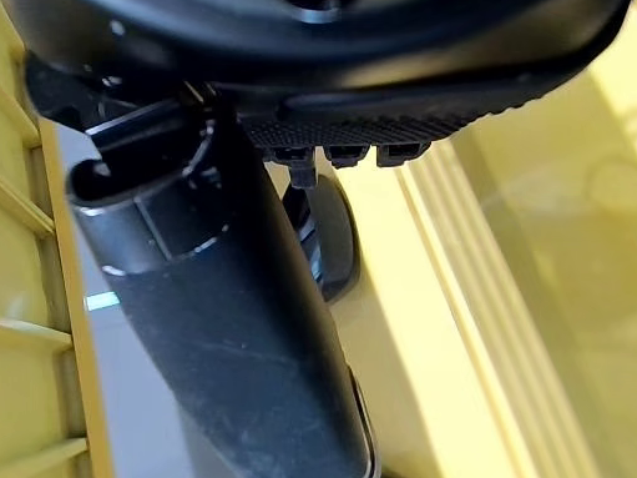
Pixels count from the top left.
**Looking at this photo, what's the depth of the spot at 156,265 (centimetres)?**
5.5cm.

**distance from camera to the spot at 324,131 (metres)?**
0.067m.

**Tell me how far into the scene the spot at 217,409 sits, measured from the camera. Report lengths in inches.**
2.7in.

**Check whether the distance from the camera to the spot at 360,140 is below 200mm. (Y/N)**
Y.

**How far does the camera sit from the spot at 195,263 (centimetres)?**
5.6cm.

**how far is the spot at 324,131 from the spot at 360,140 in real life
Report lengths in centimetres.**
0.9cm.

